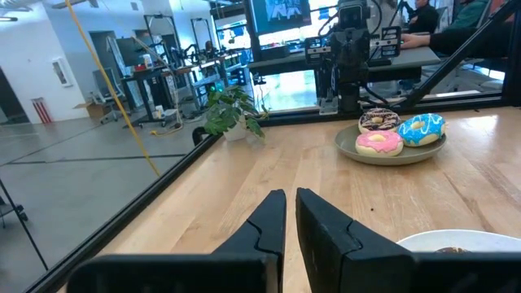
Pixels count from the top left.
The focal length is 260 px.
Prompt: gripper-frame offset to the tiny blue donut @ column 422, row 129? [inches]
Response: right: 10.6, down: 2.8, forward: 13.8

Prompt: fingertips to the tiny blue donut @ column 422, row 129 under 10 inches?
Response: no

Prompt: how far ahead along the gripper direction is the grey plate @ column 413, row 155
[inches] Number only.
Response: 11.8

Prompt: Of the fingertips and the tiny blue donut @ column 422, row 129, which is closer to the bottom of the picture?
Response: the fingertips

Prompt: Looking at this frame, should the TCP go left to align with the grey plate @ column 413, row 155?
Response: no

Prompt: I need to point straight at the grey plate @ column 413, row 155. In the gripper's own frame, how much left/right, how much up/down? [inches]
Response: right: 9.2, down: 3.9

